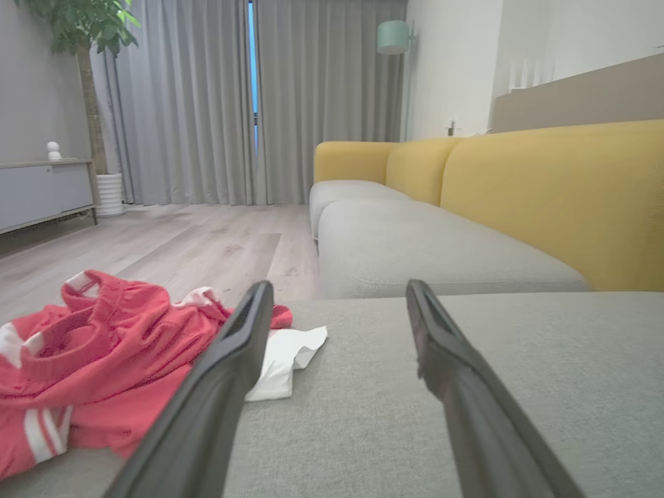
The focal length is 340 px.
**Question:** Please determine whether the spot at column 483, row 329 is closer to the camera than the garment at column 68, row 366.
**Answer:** No

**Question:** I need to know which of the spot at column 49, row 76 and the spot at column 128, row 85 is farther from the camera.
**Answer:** The spot at column 128, row 85

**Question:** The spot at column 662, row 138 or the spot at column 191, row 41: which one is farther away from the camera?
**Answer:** The spot at column 191, row 41

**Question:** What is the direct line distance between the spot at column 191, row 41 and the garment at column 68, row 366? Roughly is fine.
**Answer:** 13 ft

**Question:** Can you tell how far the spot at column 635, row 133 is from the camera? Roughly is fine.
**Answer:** 2 ft

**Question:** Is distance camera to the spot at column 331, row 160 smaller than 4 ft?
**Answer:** No

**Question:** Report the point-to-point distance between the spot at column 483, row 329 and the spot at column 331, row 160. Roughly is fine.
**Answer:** 9 ft

